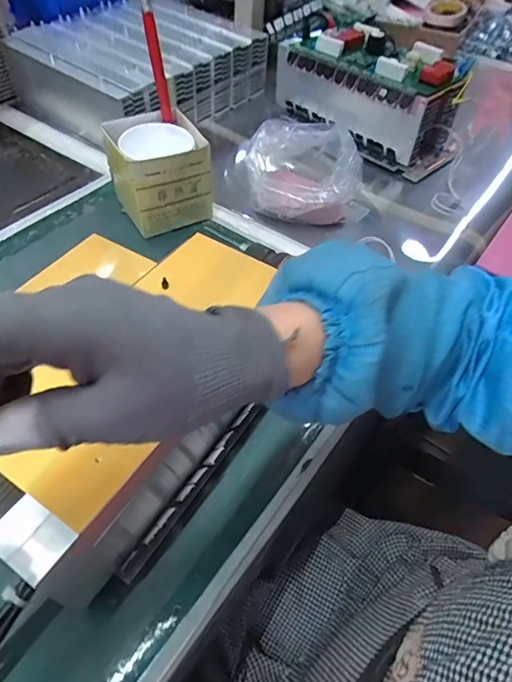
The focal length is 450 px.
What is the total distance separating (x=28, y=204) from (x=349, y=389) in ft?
1.960

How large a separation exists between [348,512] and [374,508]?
54.5 centimetres

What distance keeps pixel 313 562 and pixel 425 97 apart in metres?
0.624

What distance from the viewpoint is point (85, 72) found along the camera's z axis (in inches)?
27.66

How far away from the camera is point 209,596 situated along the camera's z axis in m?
0.350

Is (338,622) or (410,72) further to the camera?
(410,72)

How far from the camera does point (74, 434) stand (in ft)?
0.590

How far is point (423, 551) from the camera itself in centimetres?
48.5

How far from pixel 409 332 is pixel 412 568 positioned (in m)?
0.321

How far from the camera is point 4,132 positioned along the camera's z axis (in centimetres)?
76.7

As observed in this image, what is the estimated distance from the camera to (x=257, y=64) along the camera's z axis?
867 millimetres

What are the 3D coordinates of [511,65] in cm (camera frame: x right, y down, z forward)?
(62.2, -67.0, 110.2)

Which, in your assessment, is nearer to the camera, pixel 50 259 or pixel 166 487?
pixel 166 487

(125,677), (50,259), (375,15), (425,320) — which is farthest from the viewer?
(375,15)

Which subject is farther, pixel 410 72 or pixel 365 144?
pixel 365 144

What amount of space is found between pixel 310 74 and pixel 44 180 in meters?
0.462

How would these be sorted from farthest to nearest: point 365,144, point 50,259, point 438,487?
point 438,487 > point 365,144 > point 50,259

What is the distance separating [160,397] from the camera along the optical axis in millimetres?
180

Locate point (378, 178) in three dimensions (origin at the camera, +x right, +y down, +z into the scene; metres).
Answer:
(0.205, -0.271, 0.757)

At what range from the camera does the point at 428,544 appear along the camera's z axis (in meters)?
0.503

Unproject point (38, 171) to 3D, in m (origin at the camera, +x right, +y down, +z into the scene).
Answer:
(-0.337, -0.263, 0.704)

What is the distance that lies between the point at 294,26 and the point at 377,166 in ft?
1.409

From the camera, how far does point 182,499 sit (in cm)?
36.2
